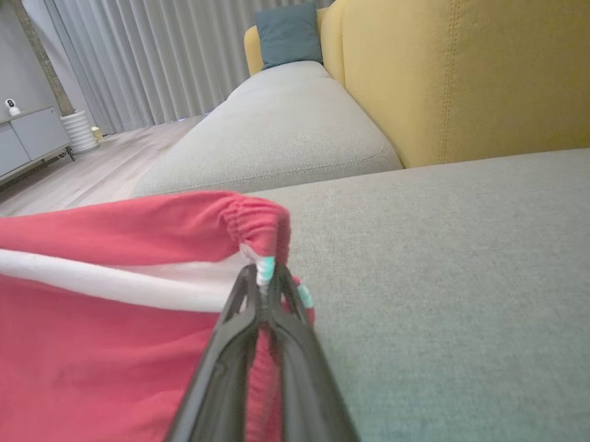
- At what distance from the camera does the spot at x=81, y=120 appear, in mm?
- Around 2943 millimetres.
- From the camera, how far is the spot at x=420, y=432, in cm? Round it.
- Depth: 13 centimetres.
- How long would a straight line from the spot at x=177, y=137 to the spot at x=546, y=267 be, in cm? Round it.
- I get 291 centimetres.
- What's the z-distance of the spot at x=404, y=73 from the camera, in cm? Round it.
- 59 centimetres from the camera.
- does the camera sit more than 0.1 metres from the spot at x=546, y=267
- Yes
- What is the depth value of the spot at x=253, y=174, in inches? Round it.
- Its depth is about 23 inches.
